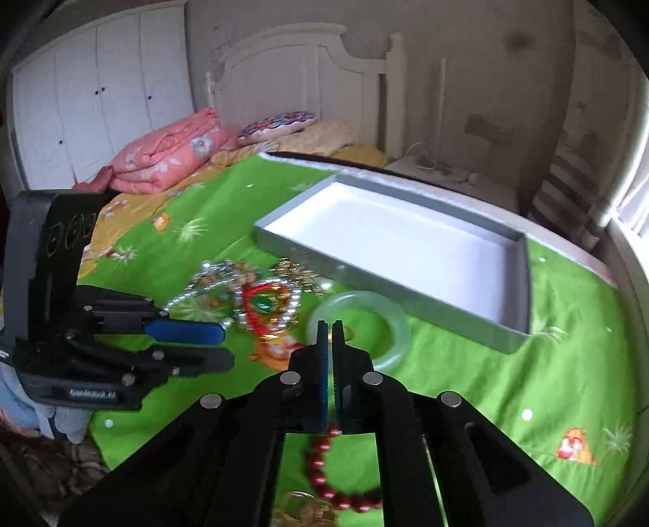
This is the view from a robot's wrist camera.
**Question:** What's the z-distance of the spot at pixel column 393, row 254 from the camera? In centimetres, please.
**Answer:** Its depth is about 26.3 centimetres.

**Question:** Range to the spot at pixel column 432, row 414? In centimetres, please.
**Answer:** The depth is 6.5 centimetres.

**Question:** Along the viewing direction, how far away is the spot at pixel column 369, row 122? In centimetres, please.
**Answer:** It's roughly 97.7 centimetres from the lens.

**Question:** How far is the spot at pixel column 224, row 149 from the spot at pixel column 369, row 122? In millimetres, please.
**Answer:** Just about 719 millimetres.

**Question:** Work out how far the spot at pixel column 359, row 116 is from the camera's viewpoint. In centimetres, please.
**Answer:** I'd say 98.5 centimetres.

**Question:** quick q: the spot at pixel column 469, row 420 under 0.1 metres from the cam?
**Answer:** yes

